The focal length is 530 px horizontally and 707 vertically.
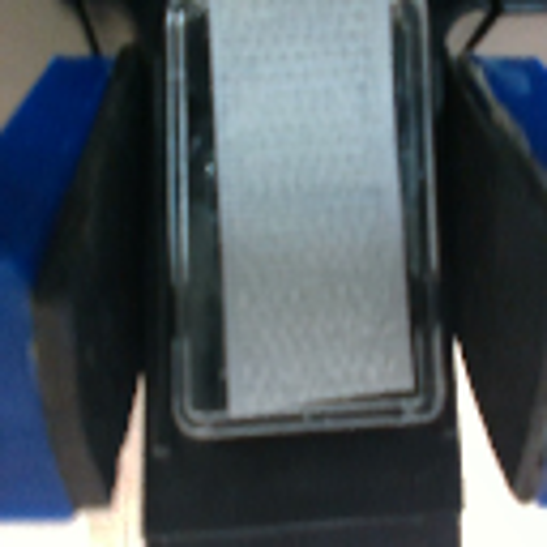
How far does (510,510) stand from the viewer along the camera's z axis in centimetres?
21.9

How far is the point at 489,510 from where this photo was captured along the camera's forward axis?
21.7 centimetres

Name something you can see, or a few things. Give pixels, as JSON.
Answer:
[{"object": "fine grey mesh texture", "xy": [301, 215]}]

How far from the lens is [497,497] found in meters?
0.218
